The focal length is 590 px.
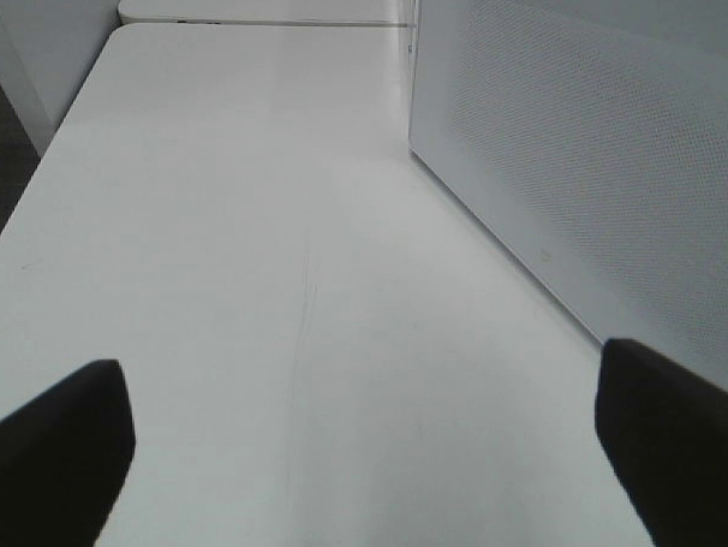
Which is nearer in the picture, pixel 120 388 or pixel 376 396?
pixel 120 388

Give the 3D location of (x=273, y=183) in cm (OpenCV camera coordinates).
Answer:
(-8.0, -8.0, 52.0)

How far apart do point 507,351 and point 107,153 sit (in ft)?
1.298

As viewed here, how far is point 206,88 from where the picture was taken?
0.607m

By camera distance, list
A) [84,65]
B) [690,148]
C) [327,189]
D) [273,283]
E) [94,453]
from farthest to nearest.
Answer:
[84,65] → [327,189] → [273,283] → [690,148] → [94,453]

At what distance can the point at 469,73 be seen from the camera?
41.3 centimetres

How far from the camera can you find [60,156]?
54.3 centimetres

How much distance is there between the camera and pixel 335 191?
0.513m

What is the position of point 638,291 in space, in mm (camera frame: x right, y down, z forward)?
(165, 11, 358)

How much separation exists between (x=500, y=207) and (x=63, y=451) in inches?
15.47

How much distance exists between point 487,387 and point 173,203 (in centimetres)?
29.9

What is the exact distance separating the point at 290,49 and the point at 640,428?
2.045 ft

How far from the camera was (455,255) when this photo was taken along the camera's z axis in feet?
1.535

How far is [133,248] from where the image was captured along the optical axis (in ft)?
1.558

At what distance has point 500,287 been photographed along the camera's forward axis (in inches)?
17.64

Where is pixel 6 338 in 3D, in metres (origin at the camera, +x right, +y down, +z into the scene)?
(-0.251, 0.045, 0.424)

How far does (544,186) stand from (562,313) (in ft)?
0.326

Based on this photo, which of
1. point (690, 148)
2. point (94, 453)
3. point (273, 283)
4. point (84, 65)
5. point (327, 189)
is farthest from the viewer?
point (84, 65)

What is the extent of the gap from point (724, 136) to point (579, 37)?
94 mm

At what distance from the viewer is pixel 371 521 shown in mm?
347

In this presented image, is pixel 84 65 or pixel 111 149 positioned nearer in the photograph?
pixel 111 149

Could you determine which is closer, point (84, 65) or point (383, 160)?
point (383, 160)

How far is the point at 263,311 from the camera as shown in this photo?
437mm
